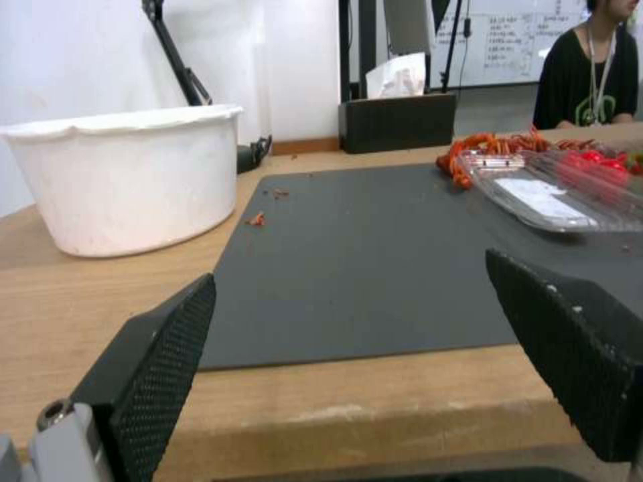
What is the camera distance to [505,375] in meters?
0.150

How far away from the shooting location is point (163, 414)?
85 mm

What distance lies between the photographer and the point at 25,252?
1.092 feet

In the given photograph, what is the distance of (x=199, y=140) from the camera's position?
301 mm

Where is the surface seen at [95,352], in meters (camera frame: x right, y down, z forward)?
(-0.135, 0.048, 0.195)

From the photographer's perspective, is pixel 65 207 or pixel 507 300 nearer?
pixel 507 300

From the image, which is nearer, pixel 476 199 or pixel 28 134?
pixel 28 134

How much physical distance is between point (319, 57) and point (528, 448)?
64.3 centimetres

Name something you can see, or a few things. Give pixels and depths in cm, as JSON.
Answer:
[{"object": "tray", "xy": [555, 195], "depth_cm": 30.3}]

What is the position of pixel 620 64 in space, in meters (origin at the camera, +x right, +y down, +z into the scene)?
(1.431, -0.646, 1.530)

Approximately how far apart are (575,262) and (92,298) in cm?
35.7

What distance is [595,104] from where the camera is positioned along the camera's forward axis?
62.16 inches

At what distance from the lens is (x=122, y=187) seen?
0.908ft

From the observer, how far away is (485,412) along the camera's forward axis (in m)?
0.139

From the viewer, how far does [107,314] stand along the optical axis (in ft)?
0.751

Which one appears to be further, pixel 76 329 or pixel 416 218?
pixel 416 218

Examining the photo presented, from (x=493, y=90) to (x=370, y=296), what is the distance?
2939 mm

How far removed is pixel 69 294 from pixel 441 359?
27.5cm
